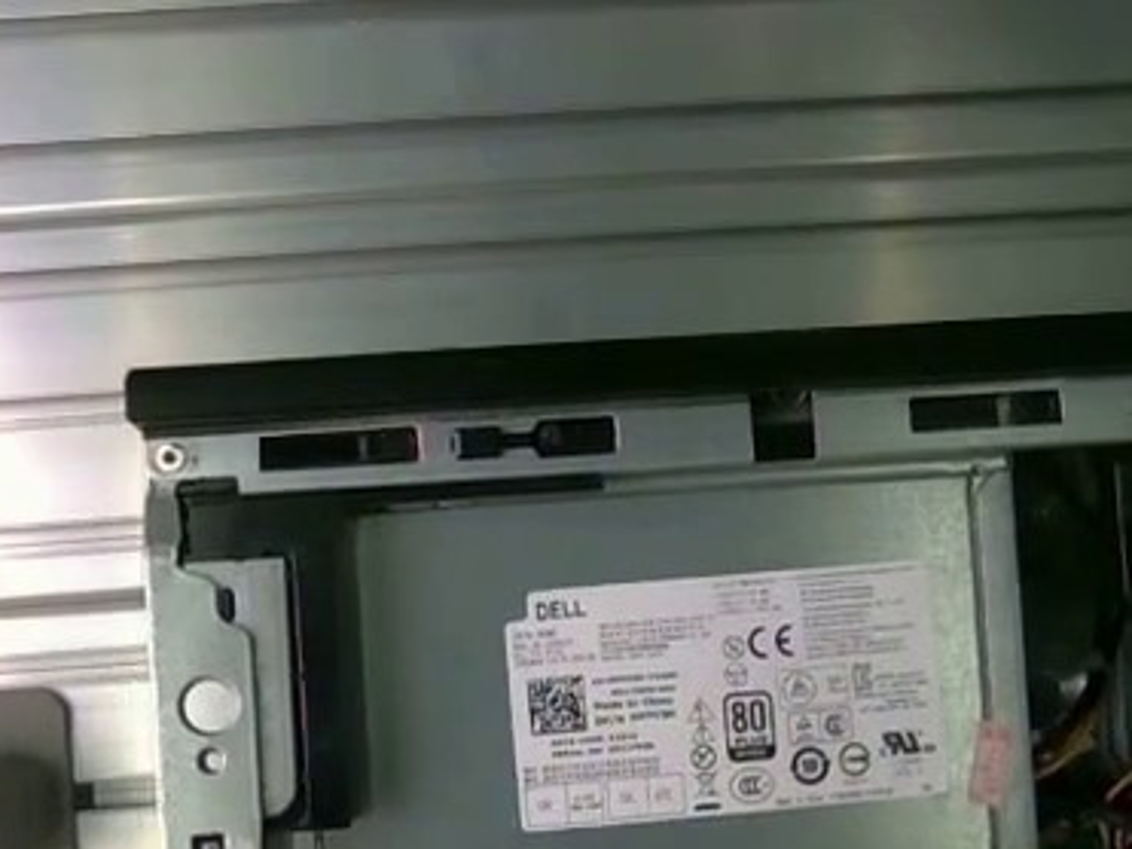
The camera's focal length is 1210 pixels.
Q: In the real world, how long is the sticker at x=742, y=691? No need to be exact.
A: 3 in.
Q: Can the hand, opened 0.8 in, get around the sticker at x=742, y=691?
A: Nope.
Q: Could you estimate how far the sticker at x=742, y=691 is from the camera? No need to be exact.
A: 8 in.
